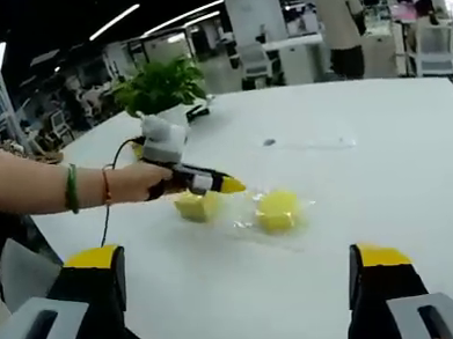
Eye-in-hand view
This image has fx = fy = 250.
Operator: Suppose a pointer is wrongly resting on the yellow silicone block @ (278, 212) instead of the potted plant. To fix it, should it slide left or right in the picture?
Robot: left
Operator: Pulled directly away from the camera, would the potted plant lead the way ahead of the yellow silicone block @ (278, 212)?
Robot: yes
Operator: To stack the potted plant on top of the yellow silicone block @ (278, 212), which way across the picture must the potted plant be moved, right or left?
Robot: right
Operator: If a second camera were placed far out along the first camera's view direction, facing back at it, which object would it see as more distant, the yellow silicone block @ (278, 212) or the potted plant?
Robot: the yellow silicone block
